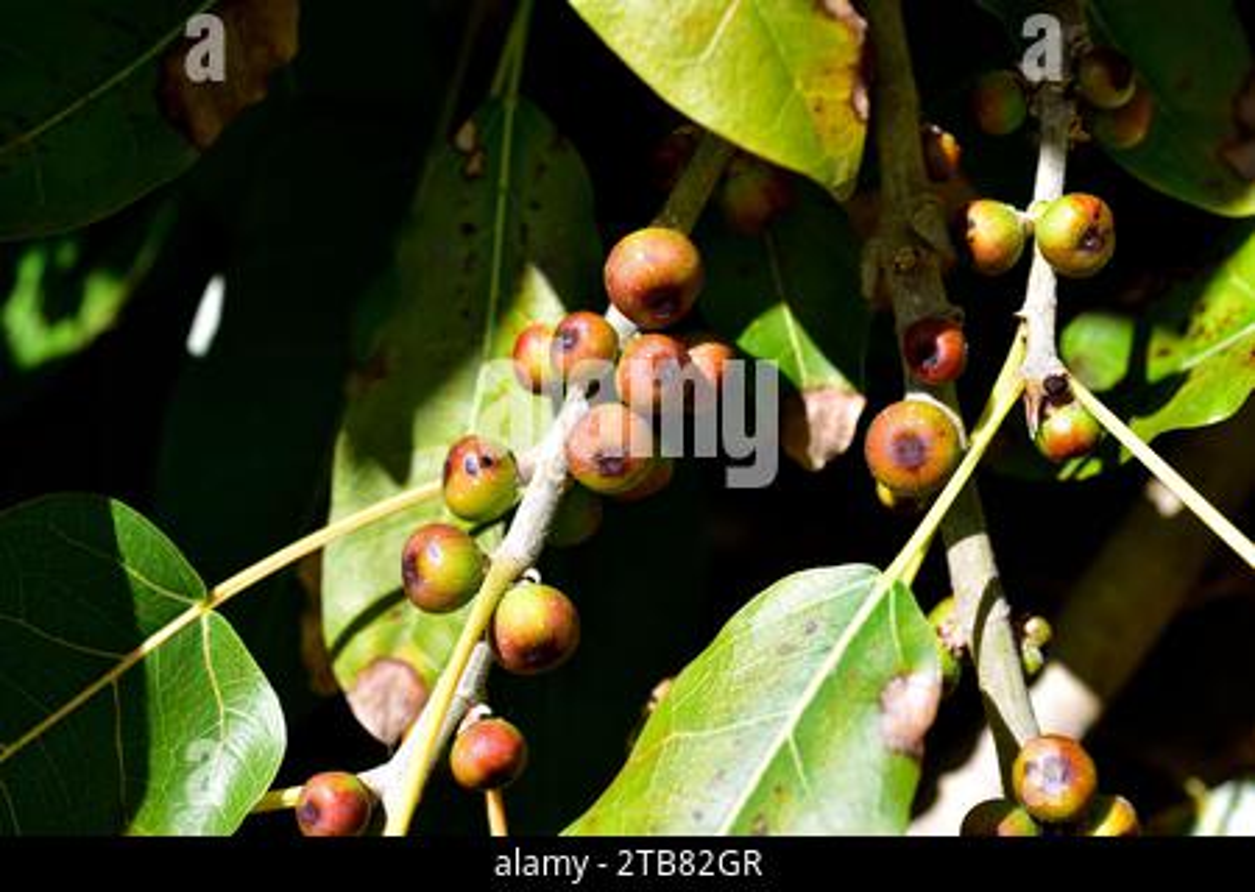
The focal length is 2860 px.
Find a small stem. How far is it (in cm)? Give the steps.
Position in the image: (525, 531)
Edges: (386, 832), (709, 135)
Size in pixels = √((709 - 386)² + (832 - 135)²) = 768 px
Actual size ≈ 7.7 cm
Depth = focal length × actual size / size in pixels = 2860 × 7.7 / 768 = 28.7 cm
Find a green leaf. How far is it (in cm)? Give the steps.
Position in the image: (453, 360)
Edges: (341, 678), (536, 110)
Size in pixels = √((536 - 341)² + (678 - 110)²) = 601 px
Actual size ≈ 6.8 cm
Depth = focal length × actual size / size in pixels = 2860 × 6.8 / 601 = 32.4 cm
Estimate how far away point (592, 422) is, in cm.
28.5
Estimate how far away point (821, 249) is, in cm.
31.3
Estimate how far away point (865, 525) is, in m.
0.39
